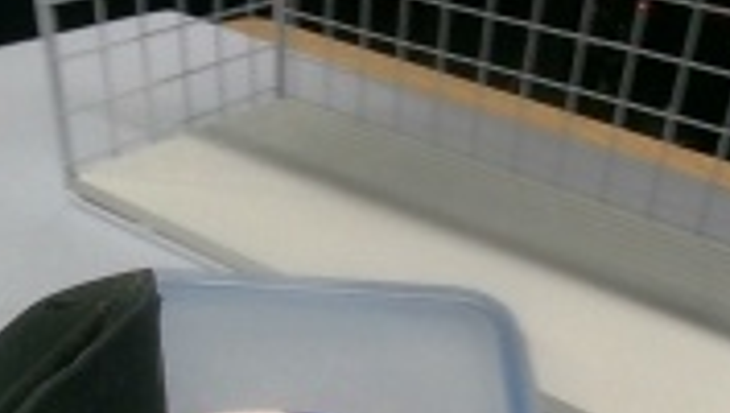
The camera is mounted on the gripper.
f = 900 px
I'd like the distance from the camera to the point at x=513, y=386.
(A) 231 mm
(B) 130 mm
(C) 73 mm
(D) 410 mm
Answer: A
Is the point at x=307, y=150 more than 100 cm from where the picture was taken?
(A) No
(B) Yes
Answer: A
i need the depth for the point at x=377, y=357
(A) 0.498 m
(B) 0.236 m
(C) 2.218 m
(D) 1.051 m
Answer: B
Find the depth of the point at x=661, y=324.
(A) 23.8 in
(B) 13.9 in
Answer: B
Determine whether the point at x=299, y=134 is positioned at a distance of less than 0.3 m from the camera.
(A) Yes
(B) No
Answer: B
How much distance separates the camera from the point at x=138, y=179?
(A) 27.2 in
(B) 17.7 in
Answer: B
